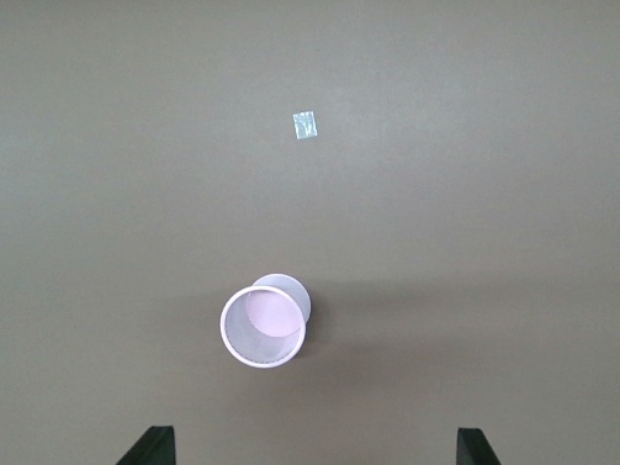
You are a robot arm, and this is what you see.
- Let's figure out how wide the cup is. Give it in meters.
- I'd estimate 0.094 metres.
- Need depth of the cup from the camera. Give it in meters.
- 0.598 metres.
